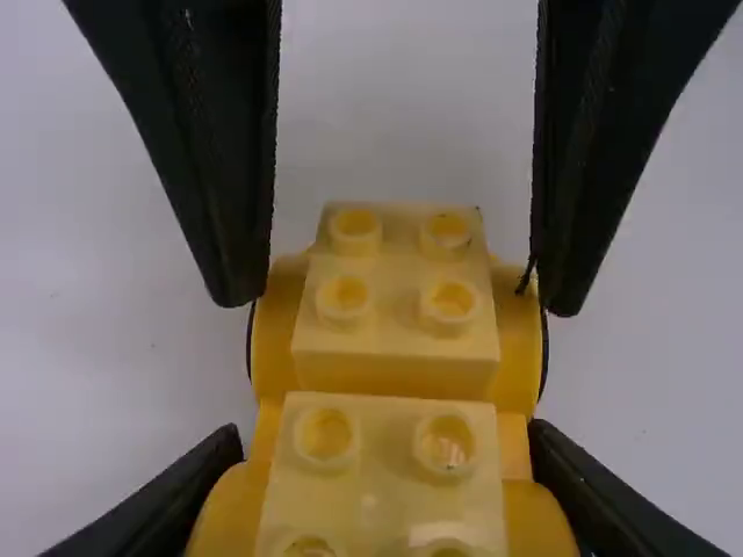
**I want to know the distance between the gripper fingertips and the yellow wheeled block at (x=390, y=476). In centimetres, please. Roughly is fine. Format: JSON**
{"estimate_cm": 3}

